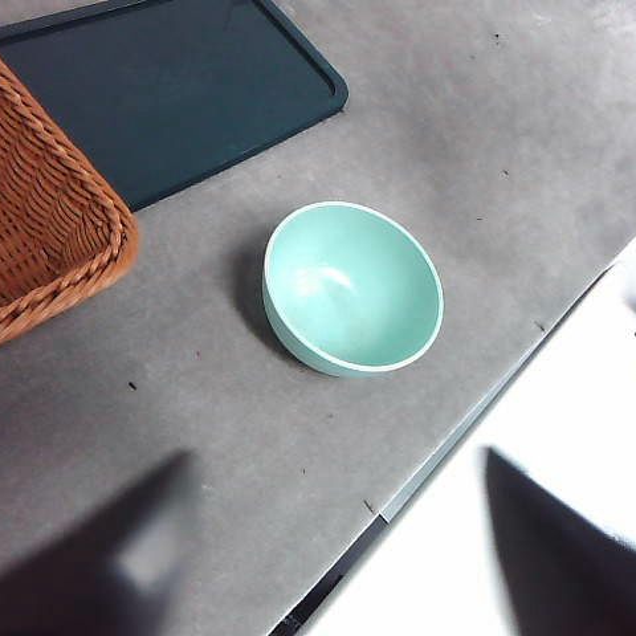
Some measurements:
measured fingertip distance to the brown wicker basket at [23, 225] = 30.9 centimetres
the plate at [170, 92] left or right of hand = left
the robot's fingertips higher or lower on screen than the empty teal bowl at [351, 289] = lower
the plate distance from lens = 45.1 centimetres
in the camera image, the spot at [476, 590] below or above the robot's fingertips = below
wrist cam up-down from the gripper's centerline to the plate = up: 7.2 centimetres
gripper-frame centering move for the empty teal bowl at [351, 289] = right: 0.8 centimetres, down: 6.1 centimetres
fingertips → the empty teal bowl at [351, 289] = 31.6 centimetres
